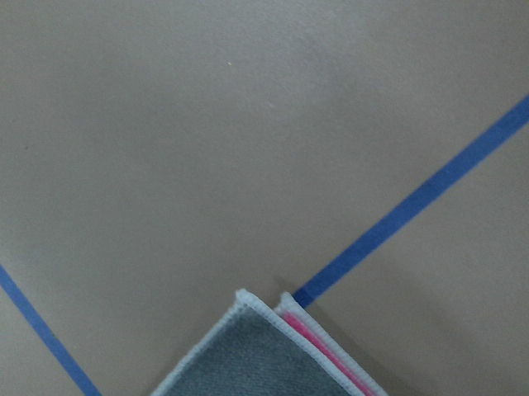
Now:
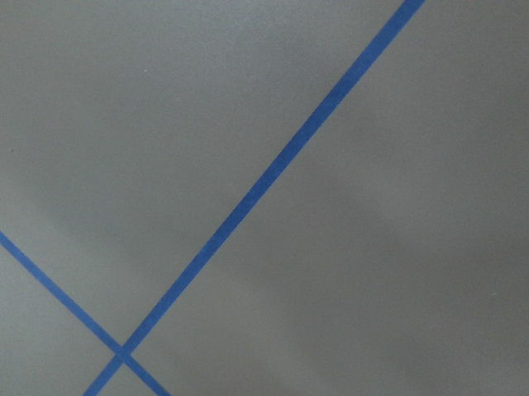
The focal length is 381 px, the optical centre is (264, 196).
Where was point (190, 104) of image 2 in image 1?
[283, 114]
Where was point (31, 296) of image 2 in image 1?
[18, 344]
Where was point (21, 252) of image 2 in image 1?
[14, 283]
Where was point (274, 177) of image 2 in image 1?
[393, 228]
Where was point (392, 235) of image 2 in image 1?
out of view
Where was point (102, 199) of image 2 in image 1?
[137, 226]
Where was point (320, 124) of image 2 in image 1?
[471, 163]
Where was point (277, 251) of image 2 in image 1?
[382, 332]
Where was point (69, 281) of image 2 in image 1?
[73, 332]
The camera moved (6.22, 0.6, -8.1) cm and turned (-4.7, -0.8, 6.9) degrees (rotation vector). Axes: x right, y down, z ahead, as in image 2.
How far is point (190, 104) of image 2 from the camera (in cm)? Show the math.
In image 1: (283, 114)
Lens distortion: small
Without the rotation = (283, 114) rotated by (4.7, 0.8, -6.9) degrees = (277, 79)
Parallax in x = 277 - 190 = 87 px
Pixels from centre = 277 - 264 = 13 px
Depth = (focal length * move right - pixels from centre * move ahead) / parallax = (381 * 6.22 - 13 * (-8.1)) / 87 = (2369.82 - (-105.3)) / 87 = 2475.12 / 87 = 28.4 cm
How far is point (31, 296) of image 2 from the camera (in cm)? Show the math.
In image 1: (18, 344)
Lens distortion: small
Without the rotation = (18, 344) rotated by (4.7, 0.8, -6.9) degrees = (50, 335)
Parallax in y = 335 - 296 = 39 px
Pixels from centre = 335 - 196 = 139 px
Depth = (focal length * move down - pixels from centre * move ahead) / parallax = (381 * 0.6 - 139 * (-8.1)) / 39 = (228.6 - (-1125.9)) / 39 = 1354.5 / 39 = 34.7 cm
